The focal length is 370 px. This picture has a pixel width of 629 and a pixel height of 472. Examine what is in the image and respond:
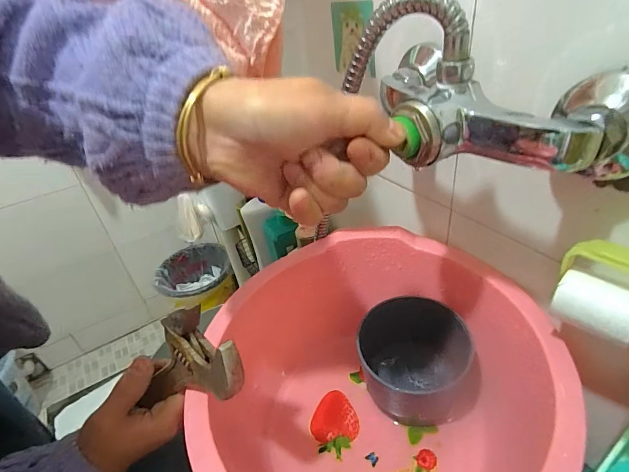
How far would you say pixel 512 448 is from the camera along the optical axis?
304 mm

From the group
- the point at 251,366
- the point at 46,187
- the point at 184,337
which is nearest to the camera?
the point at 184,337

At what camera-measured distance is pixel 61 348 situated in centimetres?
125.3

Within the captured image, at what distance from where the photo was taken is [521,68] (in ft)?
0.787

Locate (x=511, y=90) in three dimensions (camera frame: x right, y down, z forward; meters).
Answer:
(0.136, -0.100, 0.247)

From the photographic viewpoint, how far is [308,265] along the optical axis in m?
0.394

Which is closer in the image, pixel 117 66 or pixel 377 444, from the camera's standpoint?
pixel 117 66

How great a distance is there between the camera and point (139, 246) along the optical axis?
124.6 centimetres

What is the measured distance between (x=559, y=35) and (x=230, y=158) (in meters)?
0.214

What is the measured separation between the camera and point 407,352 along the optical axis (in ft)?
1.317

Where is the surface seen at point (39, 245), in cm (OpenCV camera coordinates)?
(-81.9, 2.9, 114.0)

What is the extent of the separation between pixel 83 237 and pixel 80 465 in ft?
3.443

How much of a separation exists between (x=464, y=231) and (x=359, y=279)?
125mm

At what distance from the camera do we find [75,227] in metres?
1.154

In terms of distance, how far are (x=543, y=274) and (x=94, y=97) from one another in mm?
338

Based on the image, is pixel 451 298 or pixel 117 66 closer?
pixel 117 66

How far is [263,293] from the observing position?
377mm

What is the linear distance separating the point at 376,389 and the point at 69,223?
1.121 m

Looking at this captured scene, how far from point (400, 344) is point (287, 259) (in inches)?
6.22

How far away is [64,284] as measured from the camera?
1.217m

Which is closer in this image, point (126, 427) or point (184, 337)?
point (184, 337)

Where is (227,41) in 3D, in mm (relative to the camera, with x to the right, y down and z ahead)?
(-60, -136, 261)

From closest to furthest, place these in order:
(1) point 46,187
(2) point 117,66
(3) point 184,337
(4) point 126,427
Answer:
1. (2) point 117,66
2. (3) point 184,337
3. (4) point 126,427
4. (1) point 46,187
